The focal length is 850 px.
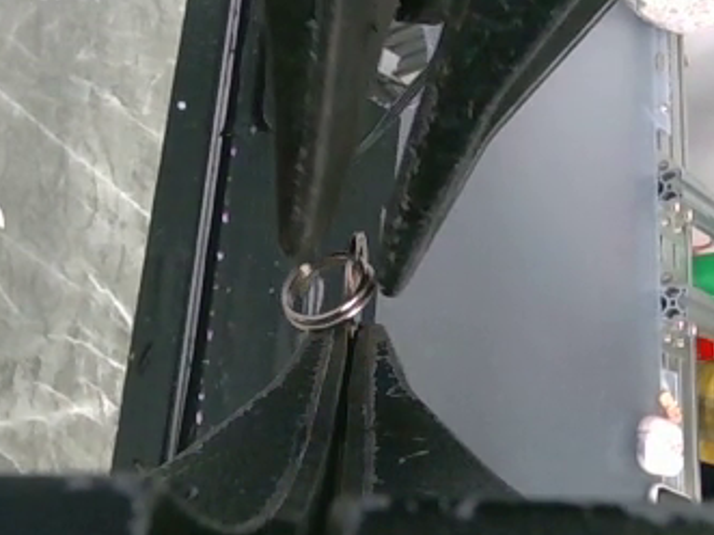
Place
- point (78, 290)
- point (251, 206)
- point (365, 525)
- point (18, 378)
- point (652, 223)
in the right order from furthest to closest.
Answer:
1. point (652, 223)
2. point (251, 206)
3. point (78, 290)
4. point (18, 378)
5. point (365, 525)

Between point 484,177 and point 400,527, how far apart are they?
1.955 ft

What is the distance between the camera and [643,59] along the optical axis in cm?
84.8

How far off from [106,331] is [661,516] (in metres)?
0.382

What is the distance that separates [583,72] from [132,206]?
48.5 centimetres

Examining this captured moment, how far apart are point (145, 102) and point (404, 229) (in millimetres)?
329

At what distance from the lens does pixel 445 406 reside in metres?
0.554

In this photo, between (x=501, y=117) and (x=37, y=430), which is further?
(x=37, y=430)

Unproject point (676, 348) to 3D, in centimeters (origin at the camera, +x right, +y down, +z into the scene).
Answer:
(30.6, 7.7, 79.9)

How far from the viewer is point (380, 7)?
0.396 ft

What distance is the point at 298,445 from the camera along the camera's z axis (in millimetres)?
91

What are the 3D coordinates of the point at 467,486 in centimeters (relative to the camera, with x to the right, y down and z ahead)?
(1.0, 2.0, 7.9)

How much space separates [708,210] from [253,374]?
1.997 feet

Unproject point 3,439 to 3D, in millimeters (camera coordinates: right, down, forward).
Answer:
(-146, 71, 355)

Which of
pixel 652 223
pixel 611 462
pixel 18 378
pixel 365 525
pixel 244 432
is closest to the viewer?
pixel 365 525

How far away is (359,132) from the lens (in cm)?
13.5

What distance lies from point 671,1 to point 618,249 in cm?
26.8

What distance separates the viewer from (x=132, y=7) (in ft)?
1.395

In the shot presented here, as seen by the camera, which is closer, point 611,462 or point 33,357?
point 33,357

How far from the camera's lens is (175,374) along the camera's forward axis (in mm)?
419

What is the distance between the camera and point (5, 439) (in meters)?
0.356

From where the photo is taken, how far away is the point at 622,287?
0.753 metres

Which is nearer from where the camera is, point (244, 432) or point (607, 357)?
point (244, 432)
